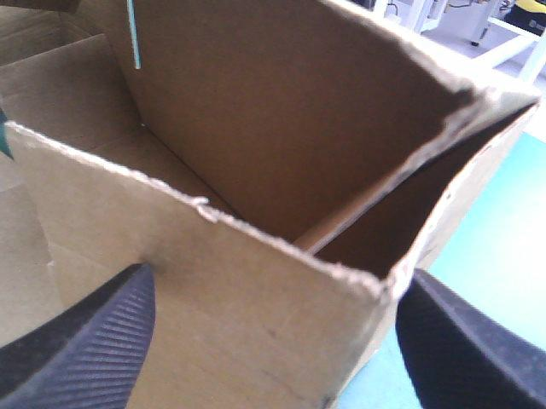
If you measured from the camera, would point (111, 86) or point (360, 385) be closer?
Point (360, 385).
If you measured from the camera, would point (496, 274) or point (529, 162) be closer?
Point (496, 274).
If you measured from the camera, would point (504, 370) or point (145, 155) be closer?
Point (504, 370).
